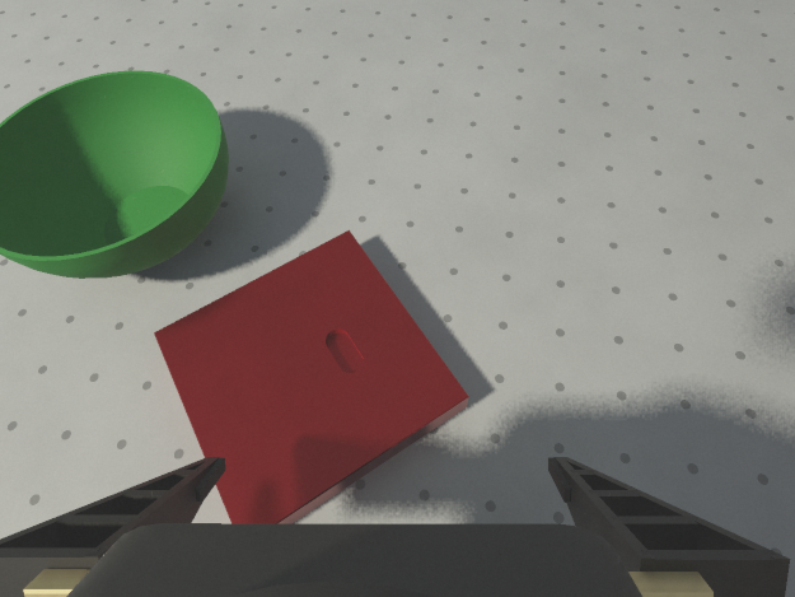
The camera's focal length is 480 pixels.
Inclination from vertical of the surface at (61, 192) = 41 deg
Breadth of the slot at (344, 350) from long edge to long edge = 0.010 m
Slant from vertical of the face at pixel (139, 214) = 90 deg
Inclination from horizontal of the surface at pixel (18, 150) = 78 deg
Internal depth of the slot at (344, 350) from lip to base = 0.004 m
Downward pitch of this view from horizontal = 62 deg
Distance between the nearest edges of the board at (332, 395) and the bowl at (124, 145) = 0.027 m
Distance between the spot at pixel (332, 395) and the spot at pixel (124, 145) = 0.183 m
